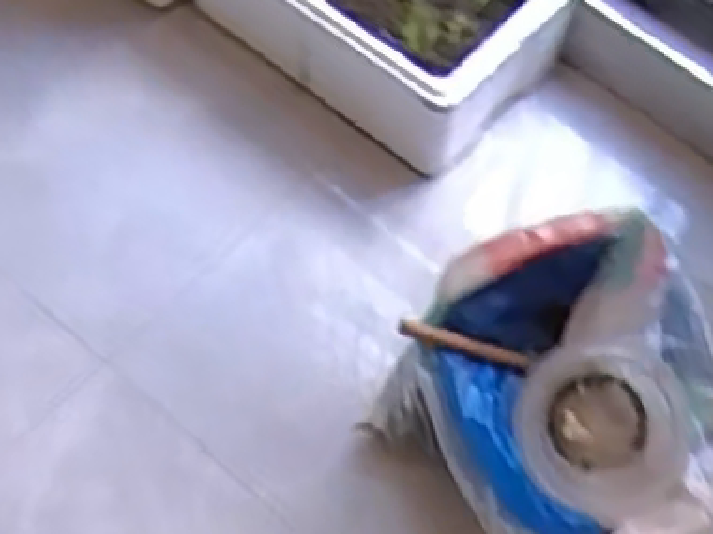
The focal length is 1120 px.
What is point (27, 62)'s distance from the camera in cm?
160.8

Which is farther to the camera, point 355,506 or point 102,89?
point 102,89

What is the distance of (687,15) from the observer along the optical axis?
158.8 centimetres

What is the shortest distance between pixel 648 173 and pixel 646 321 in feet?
1.887

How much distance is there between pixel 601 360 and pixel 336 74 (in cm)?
62.3

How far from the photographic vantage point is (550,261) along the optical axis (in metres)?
1.193

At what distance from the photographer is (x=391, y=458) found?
4.250ft

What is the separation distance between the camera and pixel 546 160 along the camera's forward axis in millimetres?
1770

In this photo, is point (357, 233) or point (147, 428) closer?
point (147, 428)

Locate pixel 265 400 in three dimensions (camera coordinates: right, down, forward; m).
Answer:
(-0.105, 0.155, 1.316)

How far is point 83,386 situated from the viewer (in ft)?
4.333

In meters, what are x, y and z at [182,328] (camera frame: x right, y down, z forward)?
(-0.206, 0.074, 1.356)

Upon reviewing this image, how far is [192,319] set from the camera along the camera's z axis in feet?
4.472

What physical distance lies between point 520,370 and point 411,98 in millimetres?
451

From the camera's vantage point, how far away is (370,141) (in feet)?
5.256

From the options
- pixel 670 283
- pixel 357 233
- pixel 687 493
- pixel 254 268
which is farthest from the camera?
pixel 357 233

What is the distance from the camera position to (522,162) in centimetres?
177.2

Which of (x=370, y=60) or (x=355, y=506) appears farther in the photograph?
(x=370, y=60)

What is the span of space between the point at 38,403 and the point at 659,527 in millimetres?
710

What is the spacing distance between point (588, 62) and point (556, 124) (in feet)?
0.438

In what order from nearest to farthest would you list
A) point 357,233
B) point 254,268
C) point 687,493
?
point 687,493 < point 254,268 < point 357,233

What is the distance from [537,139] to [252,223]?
53.8 centimetres

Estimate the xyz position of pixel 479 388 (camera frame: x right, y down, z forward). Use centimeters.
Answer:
(13.1, 12.9, 118.4)
